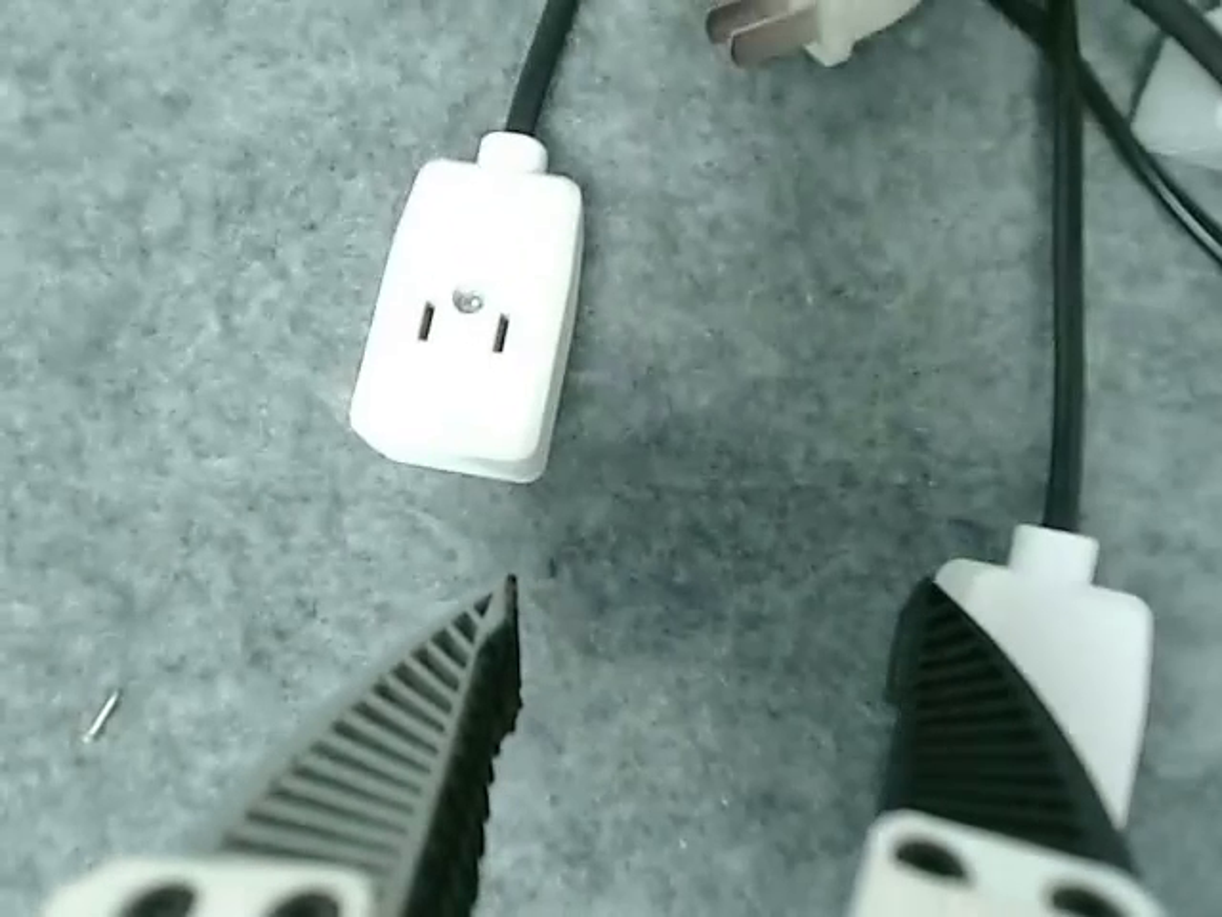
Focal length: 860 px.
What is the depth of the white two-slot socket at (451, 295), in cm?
13.7
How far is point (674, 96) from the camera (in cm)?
15.8
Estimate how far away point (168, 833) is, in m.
0.15
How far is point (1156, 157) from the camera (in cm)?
15.4
